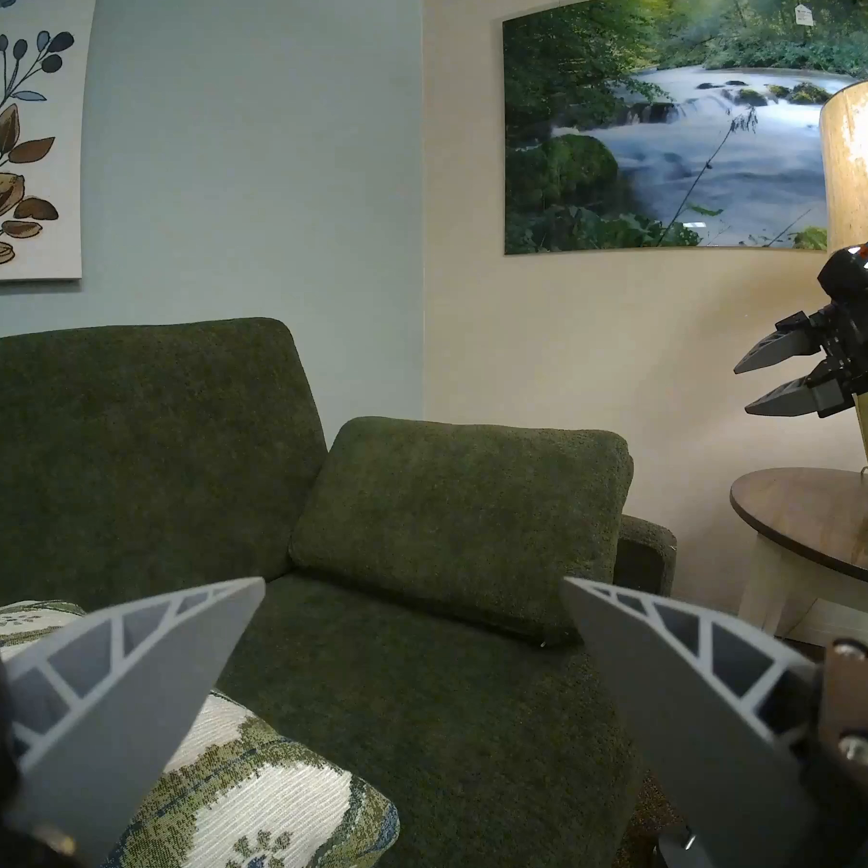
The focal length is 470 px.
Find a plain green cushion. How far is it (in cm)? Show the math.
Location: (469, 521)
Opposite edges: (436, 607), (492, 426)
Size in pixels = sqrt((492 - 436)^2 + (607 - 426)^2) = 189 px
Actual size: about 26.0 cm
Distance from the camera = focal length * actual size / size in pixels = 470 * 26.0 / 189 = 64.7 cm
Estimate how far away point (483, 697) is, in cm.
47.8
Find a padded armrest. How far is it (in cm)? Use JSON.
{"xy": [644, 567], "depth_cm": 62.1}
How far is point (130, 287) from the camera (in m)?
0.932
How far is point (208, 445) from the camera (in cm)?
68.3
